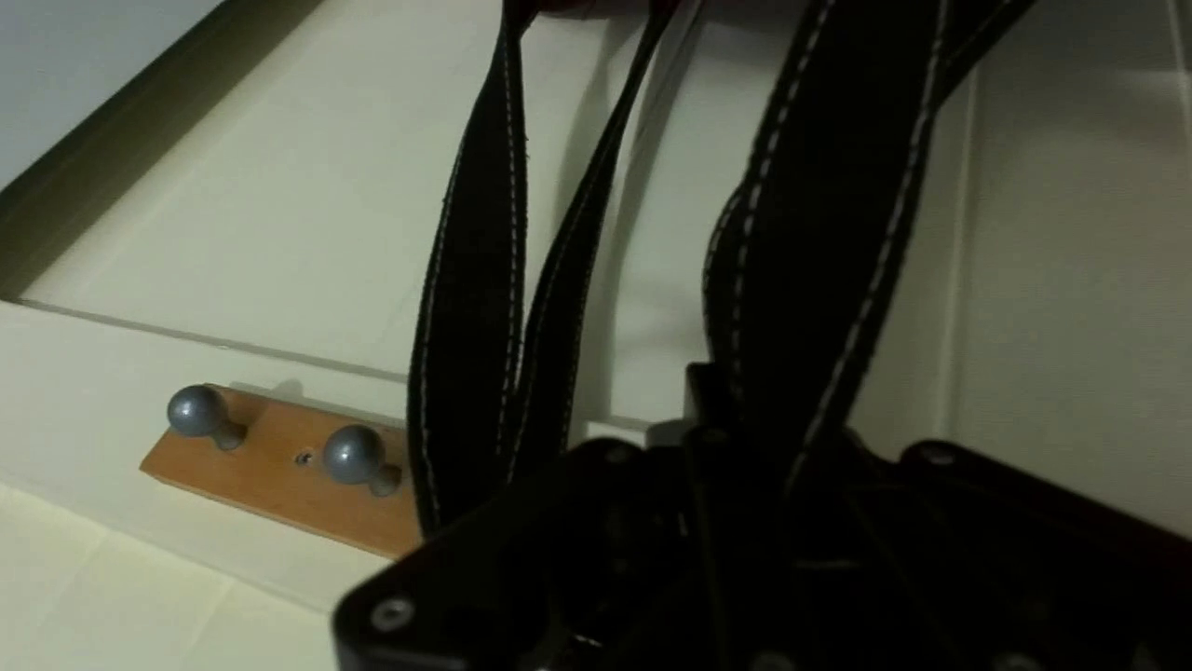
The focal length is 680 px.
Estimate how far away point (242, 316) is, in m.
0.377
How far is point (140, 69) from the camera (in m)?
0.479
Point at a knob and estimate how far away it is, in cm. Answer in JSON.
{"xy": [196, 411], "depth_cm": 24.8}
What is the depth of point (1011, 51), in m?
0.343
